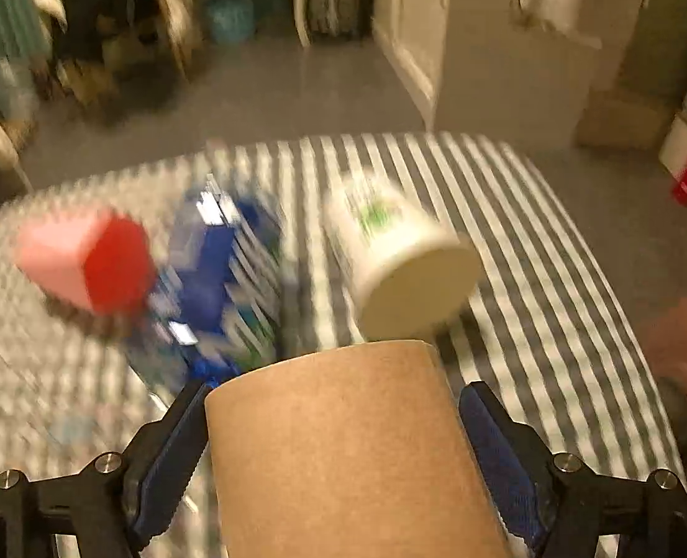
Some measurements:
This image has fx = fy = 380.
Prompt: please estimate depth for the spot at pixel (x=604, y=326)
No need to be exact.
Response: ~8 in.

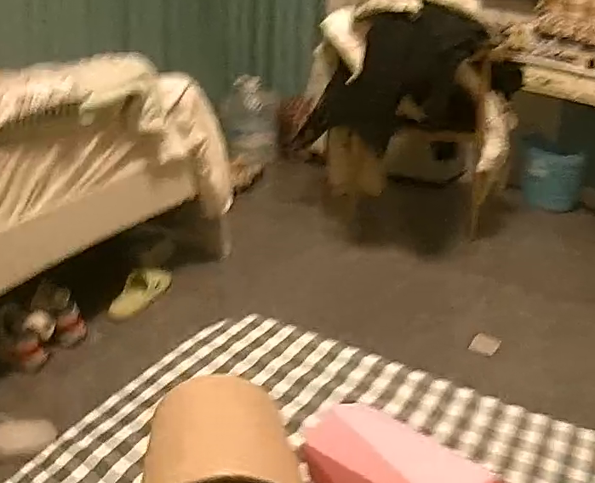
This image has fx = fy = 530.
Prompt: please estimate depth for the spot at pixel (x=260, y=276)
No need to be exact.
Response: ~64 in.

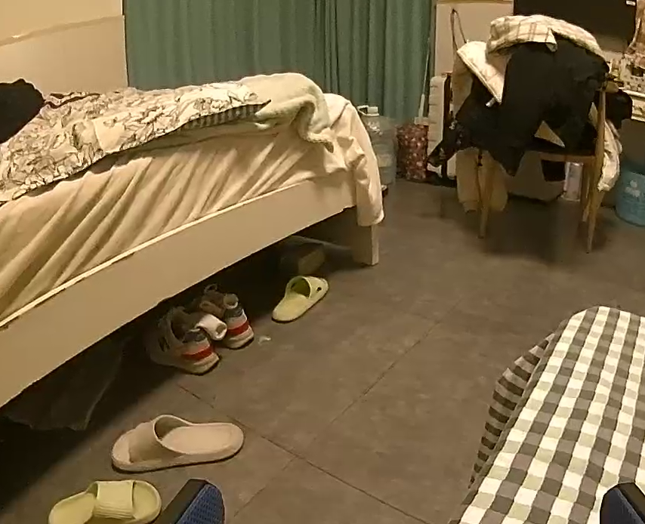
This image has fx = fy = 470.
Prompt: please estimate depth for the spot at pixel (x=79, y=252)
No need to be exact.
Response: ~33 in.

